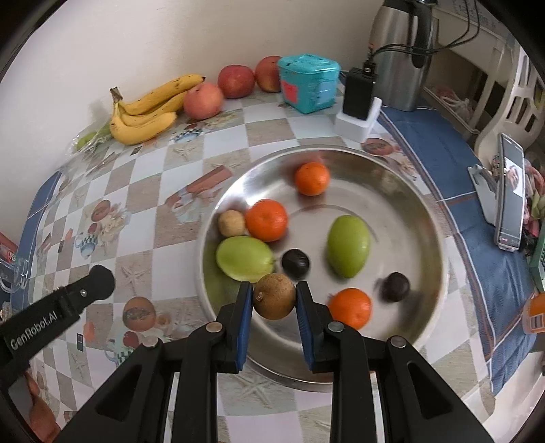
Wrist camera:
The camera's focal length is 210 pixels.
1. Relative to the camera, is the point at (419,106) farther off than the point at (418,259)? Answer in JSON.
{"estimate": true}
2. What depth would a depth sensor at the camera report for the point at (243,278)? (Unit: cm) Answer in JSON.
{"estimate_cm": 16.8}
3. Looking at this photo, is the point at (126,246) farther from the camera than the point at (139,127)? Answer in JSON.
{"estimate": false}
